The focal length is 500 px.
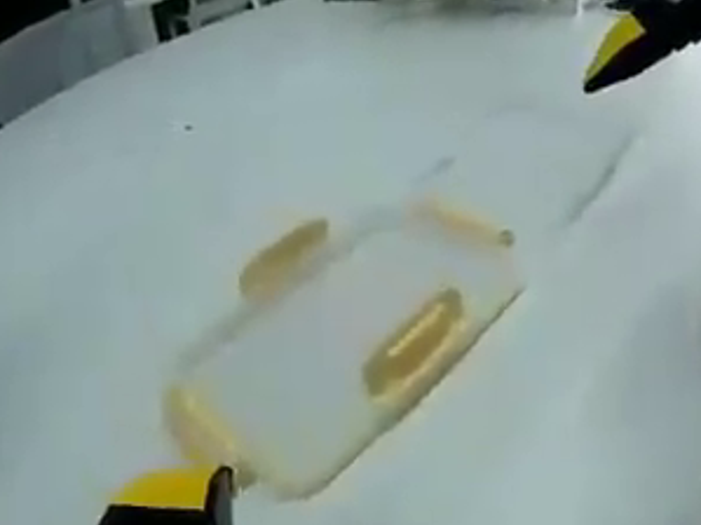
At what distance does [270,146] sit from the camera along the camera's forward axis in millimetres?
438

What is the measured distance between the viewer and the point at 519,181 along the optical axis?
0.325m

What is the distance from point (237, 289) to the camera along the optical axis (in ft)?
0.962

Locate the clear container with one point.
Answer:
(345, 352)

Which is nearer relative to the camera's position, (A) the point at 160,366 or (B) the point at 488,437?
(B) the point at 488,437

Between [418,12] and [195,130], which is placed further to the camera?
[418,12]

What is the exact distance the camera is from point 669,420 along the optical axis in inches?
6.66

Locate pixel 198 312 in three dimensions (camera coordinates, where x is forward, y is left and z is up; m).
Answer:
(0.284, 0.091, -0.029)

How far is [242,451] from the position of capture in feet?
0.684

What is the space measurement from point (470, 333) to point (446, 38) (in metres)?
0.527

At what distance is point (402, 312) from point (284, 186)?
16.7cm

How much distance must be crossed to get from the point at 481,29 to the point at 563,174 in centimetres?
42.9

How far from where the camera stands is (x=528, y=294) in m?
0.244

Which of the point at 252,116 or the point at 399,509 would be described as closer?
the point at 399,509

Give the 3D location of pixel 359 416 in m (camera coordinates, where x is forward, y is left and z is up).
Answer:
(0.211, -0.002, -0.066)

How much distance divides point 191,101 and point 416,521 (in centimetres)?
57.8

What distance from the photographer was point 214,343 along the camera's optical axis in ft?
0.863

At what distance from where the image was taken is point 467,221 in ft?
0.939
